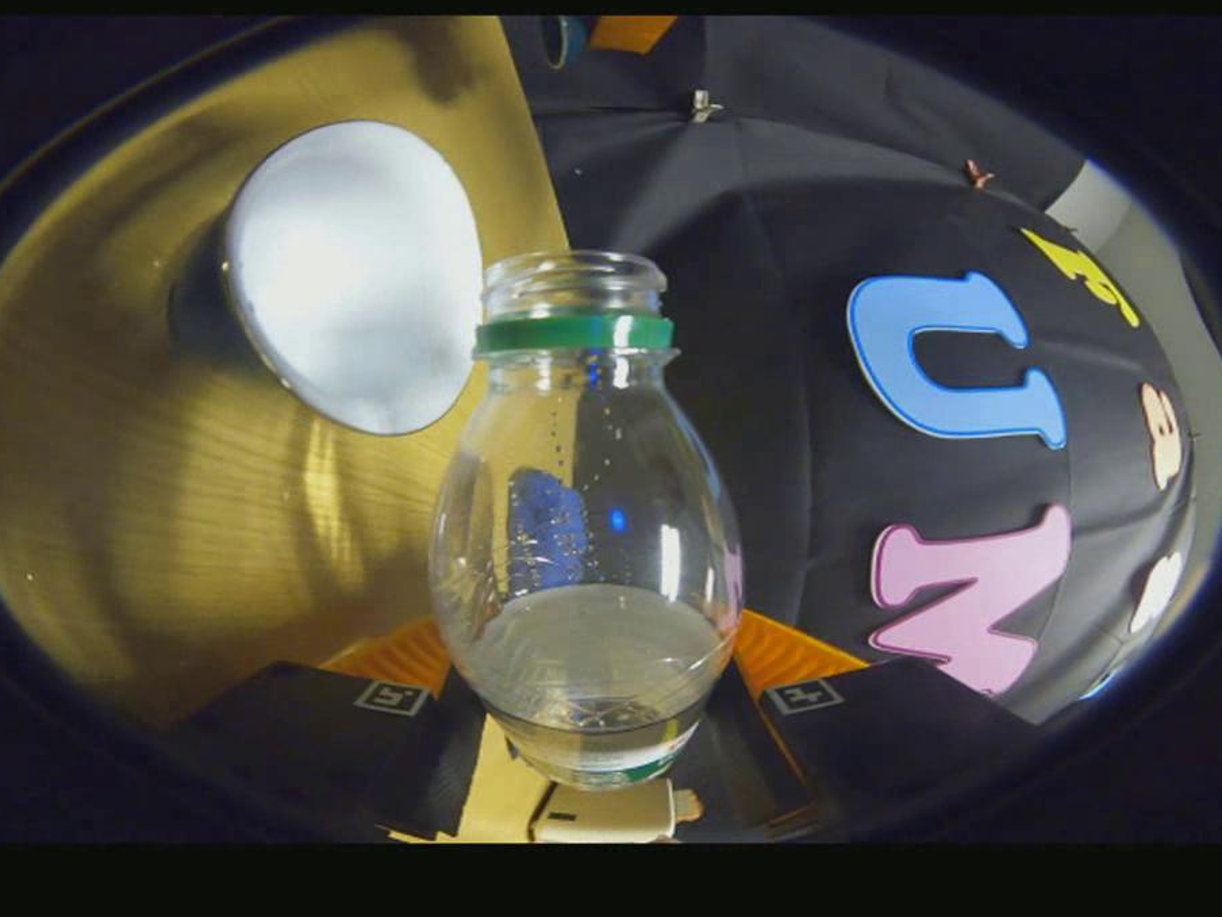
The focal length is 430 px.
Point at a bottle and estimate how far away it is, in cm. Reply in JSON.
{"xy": [584, 526], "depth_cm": 7.2}
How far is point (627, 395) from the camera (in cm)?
7.5
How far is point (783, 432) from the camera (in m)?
0.426
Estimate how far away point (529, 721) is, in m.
0.076
